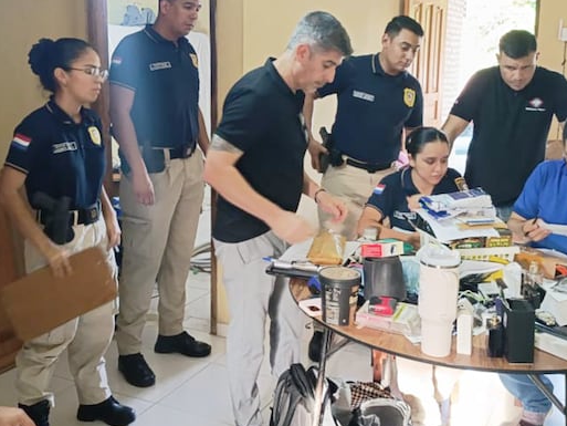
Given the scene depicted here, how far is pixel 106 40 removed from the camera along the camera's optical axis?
3.54 metres

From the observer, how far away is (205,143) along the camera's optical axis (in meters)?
3.29

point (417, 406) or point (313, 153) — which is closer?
point (417, 406)

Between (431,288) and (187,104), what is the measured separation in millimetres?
1773

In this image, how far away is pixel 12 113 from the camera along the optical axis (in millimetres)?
3250

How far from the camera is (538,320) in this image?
1655mm

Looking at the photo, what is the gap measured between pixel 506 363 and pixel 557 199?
39.6 inches

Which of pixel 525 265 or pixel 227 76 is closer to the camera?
pixel 525 265

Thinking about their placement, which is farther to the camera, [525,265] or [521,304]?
[525,265]

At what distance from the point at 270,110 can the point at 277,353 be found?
87cm

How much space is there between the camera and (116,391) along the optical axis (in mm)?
2966

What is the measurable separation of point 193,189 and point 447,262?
1792mm

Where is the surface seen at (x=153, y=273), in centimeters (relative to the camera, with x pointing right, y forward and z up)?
(-58, 313, -27)

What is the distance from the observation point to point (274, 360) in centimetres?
245

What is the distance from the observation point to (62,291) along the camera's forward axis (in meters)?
2.40

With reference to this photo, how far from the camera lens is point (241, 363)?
2.31 m

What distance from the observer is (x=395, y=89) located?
3172 mm

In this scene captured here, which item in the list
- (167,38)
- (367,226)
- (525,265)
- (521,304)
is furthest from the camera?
(167,38)

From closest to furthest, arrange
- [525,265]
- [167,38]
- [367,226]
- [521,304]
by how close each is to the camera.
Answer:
[521,304] < [525,265] < [367,226] < [167,38]

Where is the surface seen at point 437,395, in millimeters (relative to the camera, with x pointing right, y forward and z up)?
(612, 2710, -727)

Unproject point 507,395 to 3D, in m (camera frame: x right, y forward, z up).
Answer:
(0.94, 2.83, -0.76)

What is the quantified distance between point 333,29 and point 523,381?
140cm

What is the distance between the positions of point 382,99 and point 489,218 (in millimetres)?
1248
